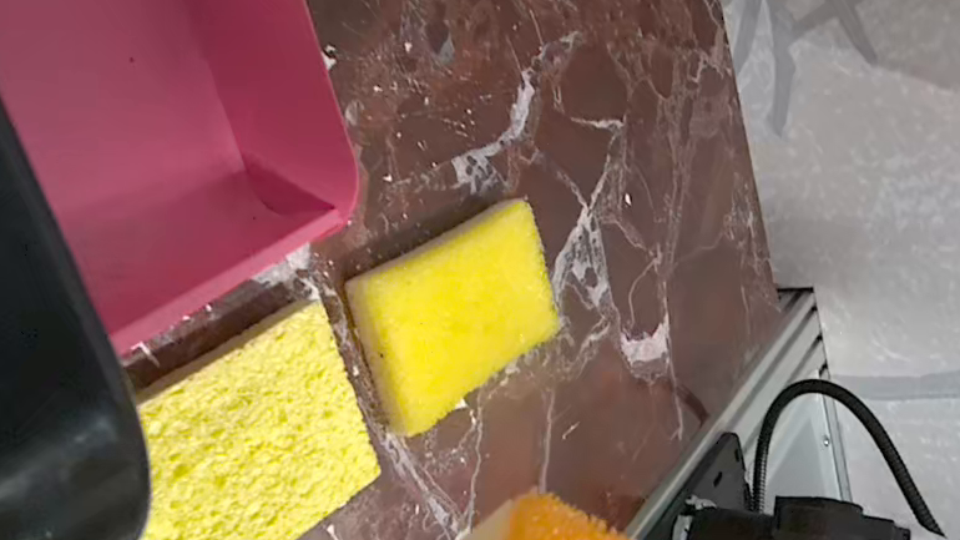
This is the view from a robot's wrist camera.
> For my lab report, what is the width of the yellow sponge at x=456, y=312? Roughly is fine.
7 centimeters
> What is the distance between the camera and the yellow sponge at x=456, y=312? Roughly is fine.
40 centimeters
